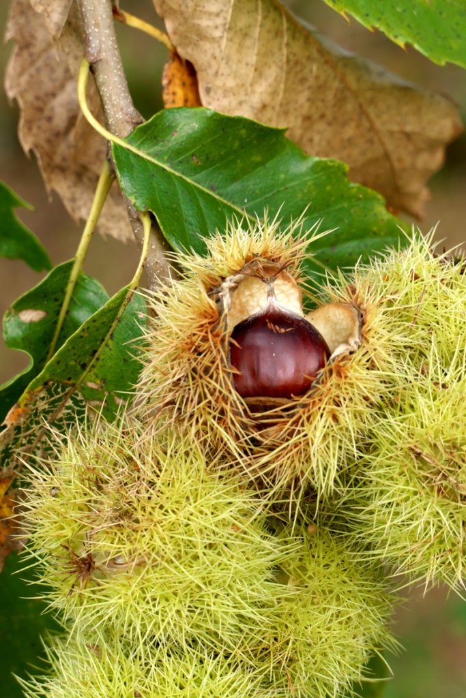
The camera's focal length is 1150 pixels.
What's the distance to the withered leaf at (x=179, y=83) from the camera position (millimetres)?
approx. 366 mm
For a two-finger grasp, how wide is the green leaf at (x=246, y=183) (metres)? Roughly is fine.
approx. 0.04 m
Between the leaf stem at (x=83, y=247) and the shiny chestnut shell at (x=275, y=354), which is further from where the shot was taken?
the leaf stem
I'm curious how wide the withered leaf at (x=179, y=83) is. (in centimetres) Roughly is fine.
approx. 1 cm
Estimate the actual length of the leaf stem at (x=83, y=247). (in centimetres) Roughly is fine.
approx. 6 cm
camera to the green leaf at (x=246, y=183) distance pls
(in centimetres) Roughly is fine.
approx. 34 cm
